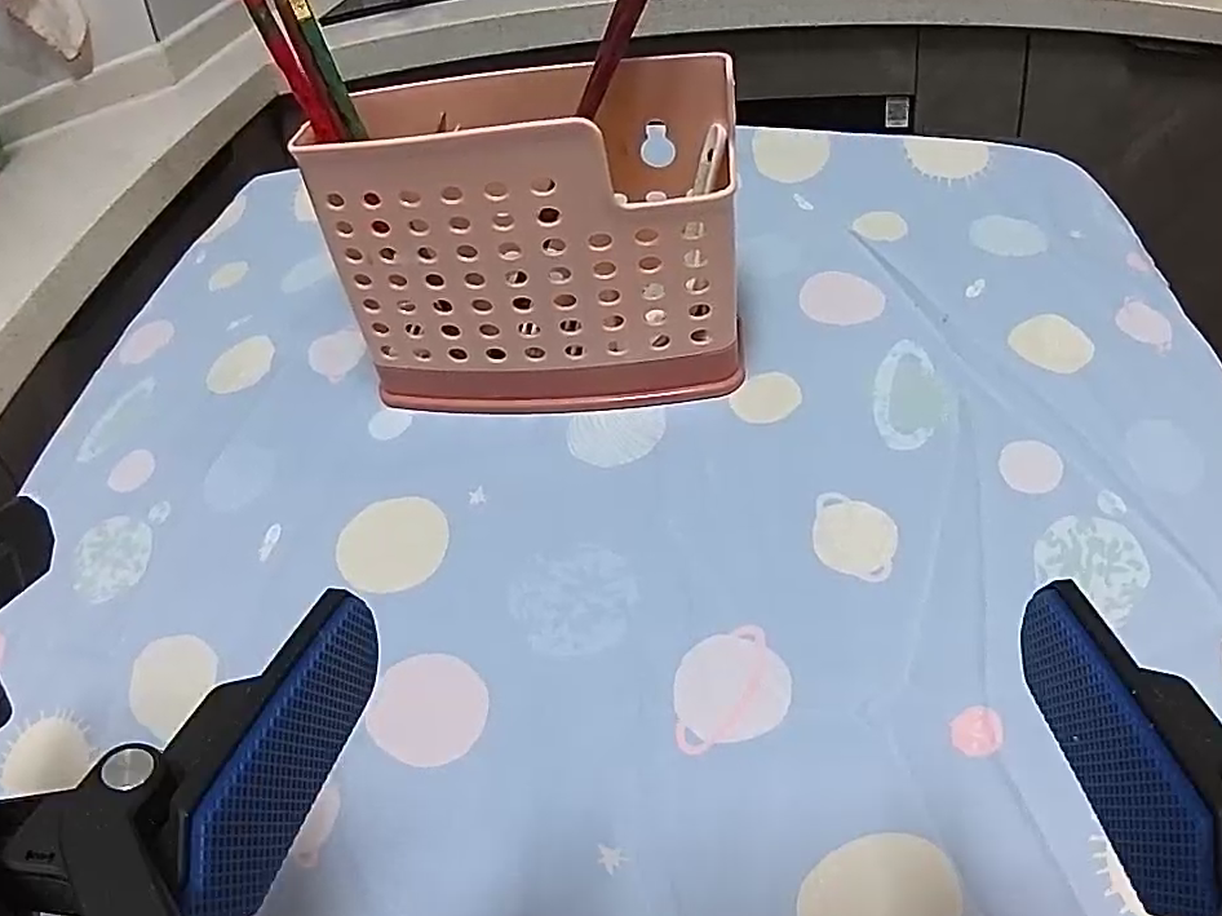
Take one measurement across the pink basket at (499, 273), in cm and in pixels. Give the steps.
True span ≈ 15.9 cm
Edges: (507, 71), (537, 409)
Span in pixels = √((537 − 507)² + (409 − 71)²) = 339 px
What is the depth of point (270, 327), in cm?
44.0
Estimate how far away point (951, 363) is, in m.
0.383
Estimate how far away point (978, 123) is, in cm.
79.0
